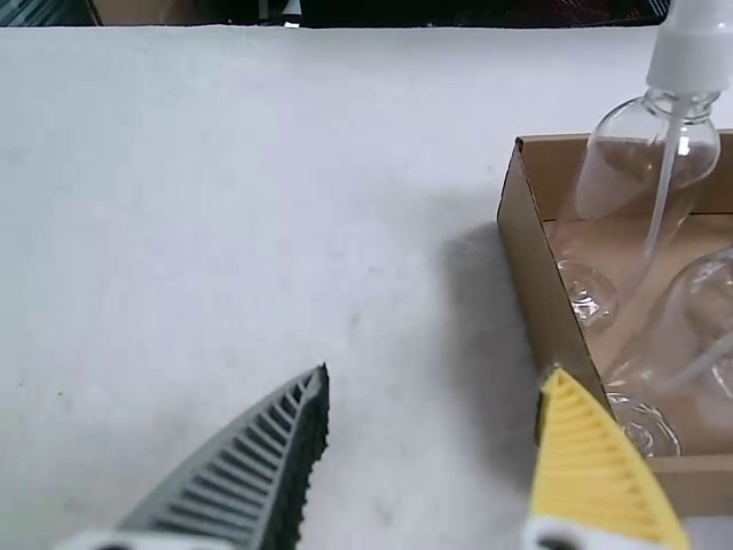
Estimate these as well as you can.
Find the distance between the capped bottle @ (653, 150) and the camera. 18.1 cm
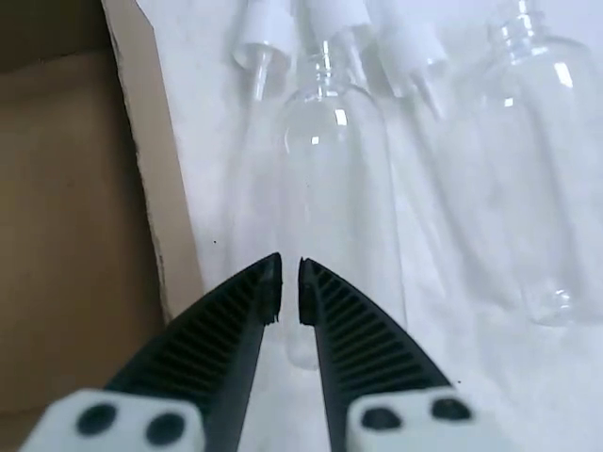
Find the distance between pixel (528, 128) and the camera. 17.8 cm
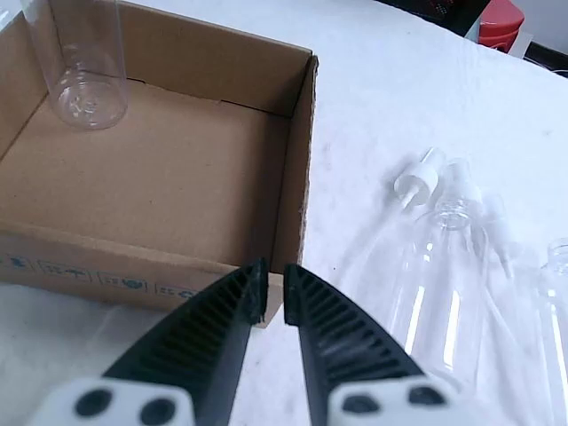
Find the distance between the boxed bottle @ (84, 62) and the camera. 26.4 cm
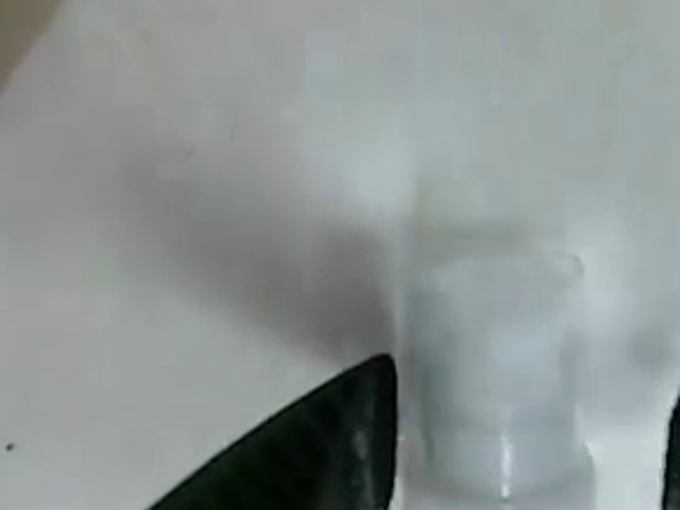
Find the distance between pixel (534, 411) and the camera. 13.3 cm
